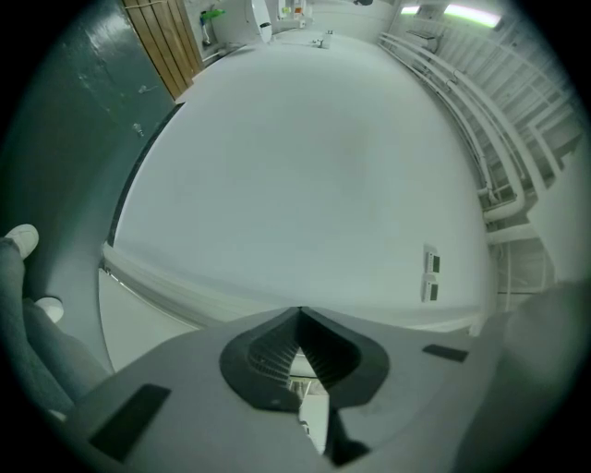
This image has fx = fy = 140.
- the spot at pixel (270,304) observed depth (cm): 36.9
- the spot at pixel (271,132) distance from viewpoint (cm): 46.7
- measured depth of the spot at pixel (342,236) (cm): 42.2
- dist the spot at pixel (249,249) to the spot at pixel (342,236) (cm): 28.4
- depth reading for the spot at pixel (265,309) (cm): 36.2
